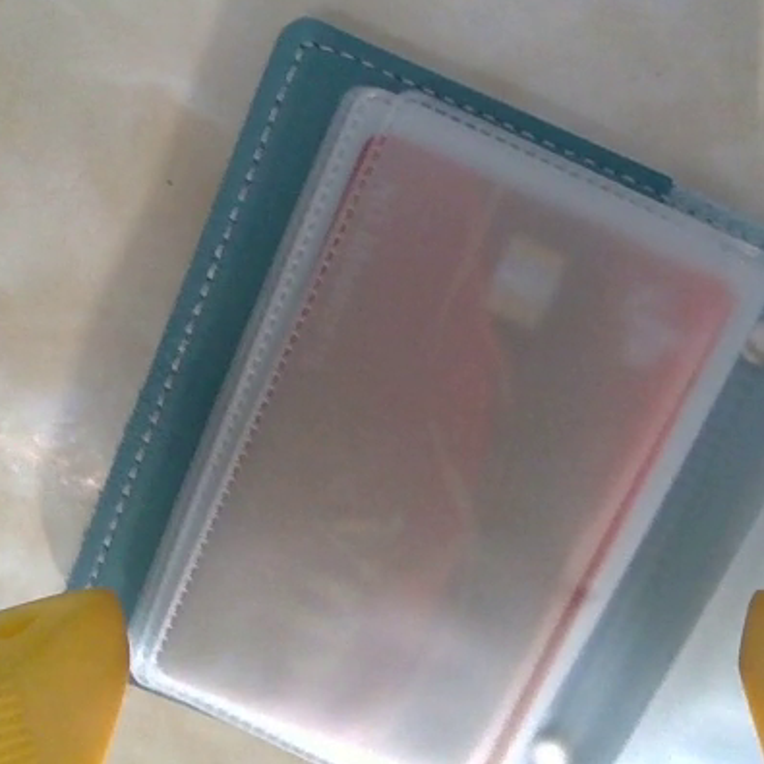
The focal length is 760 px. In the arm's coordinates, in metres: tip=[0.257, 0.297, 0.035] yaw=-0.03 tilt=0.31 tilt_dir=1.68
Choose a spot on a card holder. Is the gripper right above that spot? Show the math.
Card holder: at (536, 403)
Going straight down, the gripper lands at: (440, 575)
Gap right in the image ≈ 0.013 m
Gap up in the image ≈ 0.024 m
Image right, in the arm's axes = (cos(yaw), sin(yaw)) = (cos(-0.03), sin(-0.03)) = (1.000, -0.030)
Image up, in the arm's axes = (-sin(yaw), cos(yaw)) = (0.030, 1.000)
Move = gap right × image right + gap up × image up = 0.013 × (1.000, -0.030) + 0.024 × (0.030, 1.000) = (0.014, 0.024) m
Goal = tip + move = (0.257, 0.297) + (0.014, 0.024) = (0.271, 0.321) m
Length of the move = √(0.014² + 0.024²) = 0.028 m
Lined up (within 0.02 m)? 0.028 ≥ 0.02, so no
